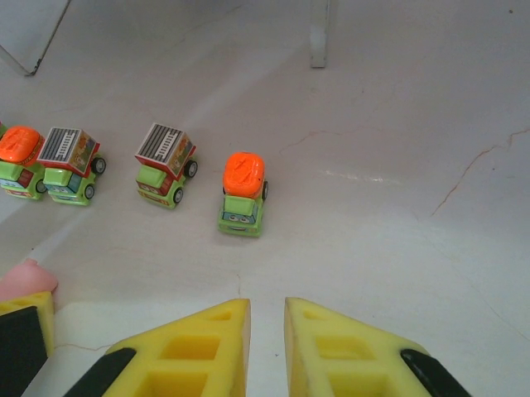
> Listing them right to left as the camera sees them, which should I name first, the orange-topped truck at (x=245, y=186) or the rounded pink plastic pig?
The orange-topped truck.
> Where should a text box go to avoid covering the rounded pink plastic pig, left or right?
Right.
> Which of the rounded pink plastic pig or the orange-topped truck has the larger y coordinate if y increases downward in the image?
The rounded pink plastic pig.
